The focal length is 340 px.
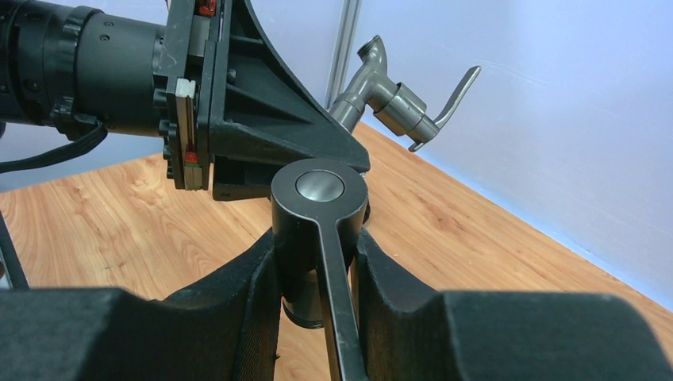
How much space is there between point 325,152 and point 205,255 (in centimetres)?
35.9

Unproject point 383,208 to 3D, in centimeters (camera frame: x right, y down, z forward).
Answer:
(9.1, 3.6, 62.0)

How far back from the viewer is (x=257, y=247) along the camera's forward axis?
114mm

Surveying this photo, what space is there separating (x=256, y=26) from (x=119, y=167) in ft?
1.69

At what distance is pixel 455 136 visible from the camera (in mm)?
731

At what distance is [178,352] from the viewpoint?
0.05 m

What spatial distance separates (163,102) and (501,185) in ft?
2.28

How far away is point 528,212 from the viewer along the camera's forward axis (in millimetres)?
672

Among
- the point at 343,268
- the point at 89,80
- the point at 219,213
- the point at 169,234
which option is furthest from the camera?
the point at 219,213

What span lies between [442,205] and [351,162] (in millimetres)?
529

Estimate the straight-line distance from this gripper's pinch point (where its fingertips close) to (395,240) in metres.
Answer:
0.43

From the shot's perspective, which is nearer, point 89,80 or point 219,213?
point 89,80

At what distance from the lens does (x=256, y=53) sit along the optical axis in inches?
6.96

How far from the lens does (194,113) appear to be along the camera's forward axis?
14.0 cm

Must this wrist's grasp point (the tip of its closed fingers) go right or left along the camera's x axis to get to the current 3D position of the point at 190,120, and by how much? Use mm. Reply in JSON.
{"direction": "left", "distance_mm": 53}

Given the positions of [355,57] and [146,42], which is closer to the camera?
[146,42]

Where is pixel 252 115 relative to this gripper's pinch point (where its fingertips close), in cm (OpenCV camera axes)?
(-3.2, -5.4, 1.3)

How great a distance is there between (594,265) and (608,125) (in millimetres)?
249

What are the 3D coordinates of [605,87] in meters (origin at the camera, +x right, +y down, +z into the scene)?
(0.429, -0.159, 0.532)

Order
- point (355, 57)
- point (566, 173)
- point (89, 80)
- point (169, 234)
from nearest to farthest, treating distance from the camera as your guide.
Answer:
1. point (89, 80)
2. point (169, 234)
3. point (566, 173)
4. point (355, 57)

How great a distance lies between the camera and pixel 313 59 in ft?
2.69

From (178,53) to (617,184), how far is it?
68.0cm

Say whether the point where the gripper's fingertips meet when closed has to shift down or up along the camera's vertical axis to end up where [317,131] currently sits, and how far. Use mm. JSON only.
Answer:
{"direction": "up", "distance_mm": 48}

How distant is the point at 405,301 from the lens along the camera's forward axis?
0.229ft

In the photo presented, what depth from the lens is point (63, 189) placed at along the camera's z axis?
51.2 cm

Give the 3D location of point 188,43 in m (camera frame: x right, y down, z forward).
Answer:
(-0.062, -0.063, 0.146)

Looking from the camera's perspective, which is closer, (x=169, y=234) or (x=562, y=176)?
(x=169, y=234)
